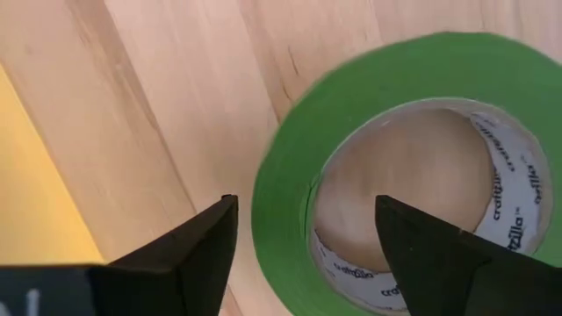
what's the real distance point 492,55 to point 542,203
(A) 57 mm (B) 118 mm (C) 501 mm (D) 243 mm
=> A
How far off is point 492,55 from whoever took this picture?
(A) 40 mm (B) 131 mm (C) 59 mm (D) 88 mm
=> D
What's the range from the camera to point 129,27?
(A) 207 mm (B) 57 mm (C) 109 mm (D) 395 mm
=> C
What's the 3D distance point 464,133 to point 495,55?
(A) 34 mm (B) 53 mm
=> A
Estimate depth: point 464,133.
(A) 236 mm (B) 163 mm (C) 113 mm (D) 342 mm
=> C
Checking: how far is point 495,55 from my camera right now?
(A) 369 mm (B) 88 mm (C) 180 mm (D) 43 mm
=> B
